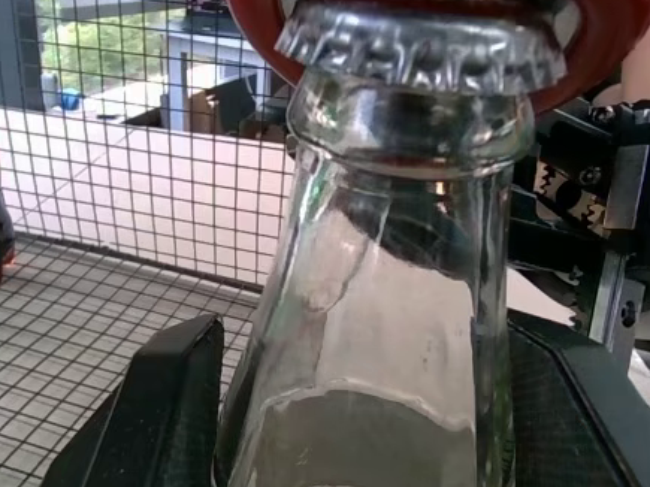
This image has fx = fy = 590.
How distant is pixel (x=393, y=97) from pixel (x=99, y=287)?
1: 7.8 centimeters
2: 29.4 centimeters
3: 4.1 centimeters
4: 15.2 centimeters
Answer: 2
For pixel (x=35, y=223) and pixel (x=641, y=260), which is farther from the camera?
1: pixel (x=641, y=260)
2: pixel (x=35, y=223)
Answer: 2
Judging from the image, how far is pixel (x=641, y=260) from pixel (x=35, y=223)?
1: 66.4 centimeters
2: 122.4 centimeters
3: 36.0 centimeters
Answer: 3
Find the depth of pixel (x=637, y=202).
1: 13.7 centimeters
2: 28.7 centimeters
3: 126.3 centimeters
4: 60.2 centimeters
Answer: 1
